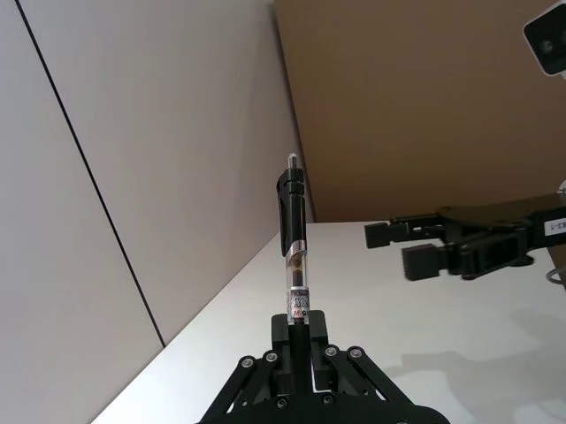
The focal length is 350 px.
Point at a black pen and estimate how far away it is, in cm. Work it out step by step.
Position in the image: (292, 180)
Endpoints: (281, 239), (305, 238)
Span in the image = √((305 - 281)² + (239 - 238)²) = 24 px
Real span ≈ 1.3 cm
Depth = focal length · real span / span in the image = 350 · 1.3 / 24 = 19.0 cm
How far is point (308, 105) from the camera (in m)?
0.848
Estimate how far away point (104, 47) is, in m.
0.439
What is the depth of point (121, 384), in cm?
44.4
